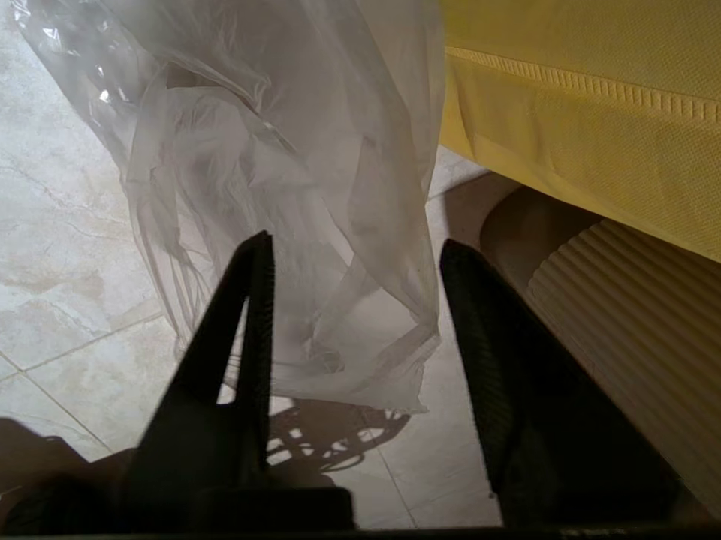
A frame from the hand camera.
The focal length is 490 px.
Q1. does the spot at pixel [605, 21] exceed 50 cm in distance from the camera
Reply YES or NO.
A1. NO.

Q2. How far into the scene is the spot at pixel [83, 346], counting from the camera? [cm]
A2. It's roughly 49.5 cm from the lens.

Q3. What distance separates the spot at pixel [674, 37] from the camera? [cm]
A3. Roughly 18.8 cm.

Q4. Tell me the distance from the viewpoint to the spot at pixel [635, 187]. [cm]
A4. 24.0 cm from the camera.

Q5. What's the distance between the spot at pixel [635, 187] and the spot at pixel [369, 474]? [cm]
A5. I'd say 67.1 cm.

Q6. What is the direct line distance between the spot at pixel [605, 21] and the spot at pixel [708, 205]? [cm]
A6. The distance is about 8.8 cm.

